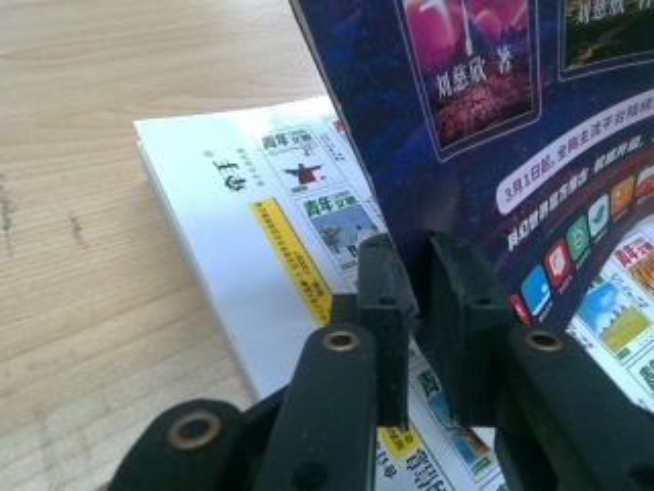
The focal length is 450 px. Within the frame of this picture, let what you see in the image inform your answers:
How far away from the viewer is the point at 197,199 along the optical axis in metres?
0.156

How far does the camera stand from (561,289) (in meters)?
0.153

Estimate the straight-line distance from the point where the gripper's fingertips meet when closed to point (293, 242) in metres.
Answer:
0.052

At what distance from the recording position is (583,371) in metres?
0.061

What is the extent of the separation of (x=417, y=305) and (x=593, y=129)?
0.240ft

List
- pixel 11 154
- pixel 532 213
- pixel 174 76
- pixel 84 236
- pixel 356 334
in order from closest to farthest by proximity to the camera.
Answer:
pixel 356 334
pixel 532 213
pixel 84 236
pixel 11 154
pixel 174 76

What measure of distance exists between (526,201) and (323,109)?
0.106 m

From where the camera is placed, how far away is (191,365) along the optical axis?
0.146 meters

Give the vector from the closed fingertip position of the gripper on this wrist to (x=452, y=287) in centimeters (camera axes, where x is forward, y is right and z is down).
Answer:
(-3.1, 0.3, 0.0)

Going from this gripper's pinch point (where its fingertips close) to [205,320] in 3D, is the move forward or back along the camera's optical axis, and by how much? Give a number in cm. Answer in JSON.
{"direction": "forward", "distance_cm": 4.4}

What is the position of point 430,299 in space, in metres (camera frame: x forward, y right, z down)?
(0.102, 0.024, 0.013)

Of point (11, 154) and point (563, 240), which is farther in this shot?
point (11, 154)

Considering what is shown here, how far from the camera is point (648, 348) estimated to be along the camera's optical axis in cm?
14.8

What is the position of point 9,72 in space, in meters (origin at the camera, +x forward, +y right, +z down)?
(0.221, -0.148, -0.081)

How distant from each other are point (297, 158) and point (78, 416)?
0.111 m

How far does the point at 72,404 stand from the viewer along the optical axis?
0.137 m

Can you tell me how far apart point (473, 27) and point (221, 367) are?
12.0cm

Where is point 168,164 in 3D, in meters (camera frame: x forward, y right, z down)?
(0.162, -0.055, -0.029)

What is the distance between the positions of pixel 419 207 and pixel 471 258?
15mm

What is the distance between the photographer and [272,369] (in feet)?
0.411

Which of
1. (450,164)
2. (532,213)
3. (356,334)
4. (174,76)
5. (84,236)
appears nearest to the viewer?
(356,334)

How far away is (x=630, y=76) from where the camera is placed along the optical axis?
111 millimetres

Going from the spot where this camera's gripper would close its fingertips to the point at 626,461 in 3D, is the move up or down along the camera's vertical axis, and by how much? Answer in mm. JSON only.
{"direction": "down", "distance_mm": 16}

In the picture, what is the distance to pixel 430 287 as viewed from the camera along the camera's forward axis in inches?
3.99

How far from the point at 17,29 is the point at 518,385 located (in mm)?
289

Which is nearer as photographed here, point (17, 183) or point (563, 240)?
point (563, 240)

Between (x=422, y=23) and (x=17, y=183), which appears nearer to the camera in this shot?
(x=422, y=23)
